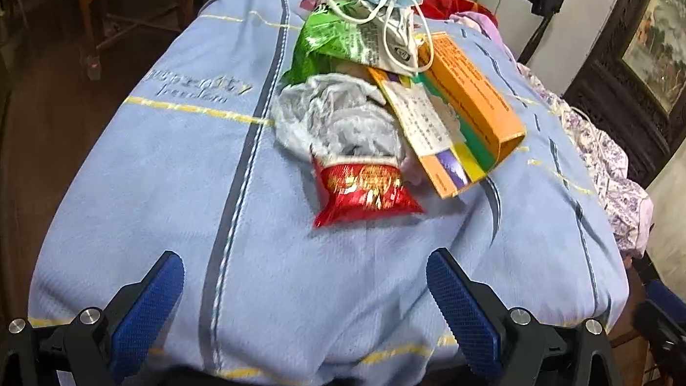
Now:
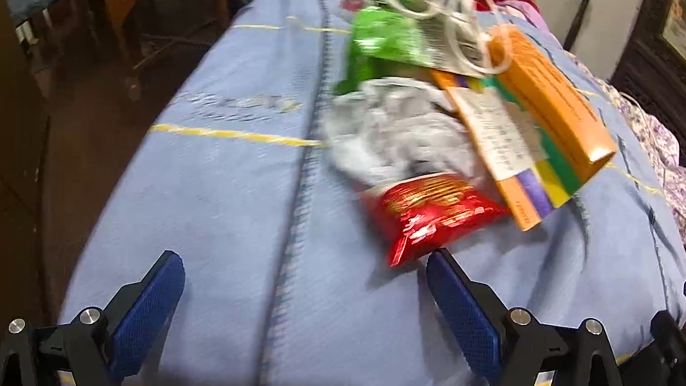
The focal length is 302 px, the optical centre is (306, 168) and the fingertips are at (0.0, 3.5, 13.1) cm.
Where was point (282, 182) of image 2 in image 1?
[235, 150]
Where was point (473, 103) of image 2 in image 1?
[401, 95]
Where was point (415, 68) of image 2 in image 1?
[353, 64]
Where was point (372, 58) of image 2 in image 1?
[318, 54]
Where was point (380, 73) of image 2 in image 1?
[323, 68]
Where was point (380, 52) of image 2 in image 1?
[325, 48]
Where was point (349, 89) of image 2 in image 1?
[295, 80]
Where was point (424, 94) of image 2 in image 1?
[360, 89]
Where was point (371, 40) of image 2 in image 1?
[318, 39]
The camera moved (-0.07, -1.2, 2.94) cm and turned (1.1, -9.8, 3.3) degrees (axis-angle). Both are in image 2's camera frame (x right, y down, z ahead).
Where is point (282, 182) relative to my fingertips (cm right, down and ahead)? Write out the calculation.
In image 1: (235, 150)
Lens distortion: small
Without the rotation = (235, 150) rotated by (-1.1, 9.8, -3.3) degrees = (287, 159)
Shift in y = 159 - 182 = -23 px
Pixels from centre = 159 - 168 = -9 px
Depth = (focal length * move down - pixels from centre * move ahead) / shift = (302 * (-1.2) - (-9) * 2.94) / (-23) = (-362.4 - (-26.46)) / (-23) = -335.94 / (-23) = 14.6 cm
Right of the camera = (x - centre x) * depth / focal length = (282 - 306) * 14.6 / 302 = -1.2 cm
Down from the camera = (y - centre y) * depth / focal length = (182 - 168) * 14.6 / 302 = 0.7 cm
From the fingertips = (right, down, depth) - fingertips = (-1.2, 0.7, 14.6) - (0.0, 3.5, 13.1) = (-1.2, -2.8, 1.5) cm
Would the fingertips close on that exact spot? no
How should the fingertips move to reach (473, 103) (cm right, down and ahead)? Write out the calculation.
In image 1: (401, 95)
Lens distortion: too large to triangulate
Depth by eye: about 13.6 cm
Right of the camera: about 8.6 cm
Down from the camera: about -3.3 cm
From the fingertips = (right, down, depth) - fingertips = (8.6, -3.3, 13.6) - (0.0, 3.5, 13.1) = (8.6, -6.8, 0.5) cm
Would the fingertips close on that exact spot? no
